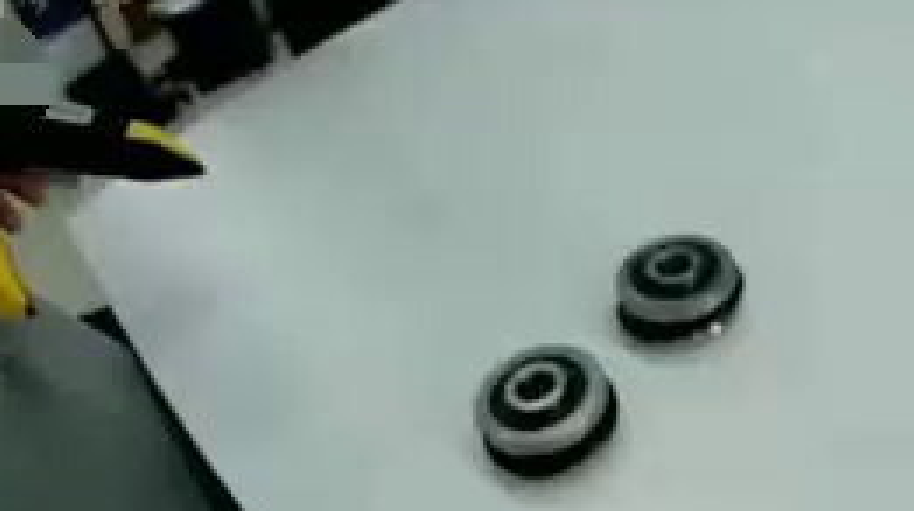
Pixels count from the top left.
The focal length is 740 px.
Hey, how wide's the small metal wheel at x=548, y=400 (centimetres)? Leave out the unit.
4.2
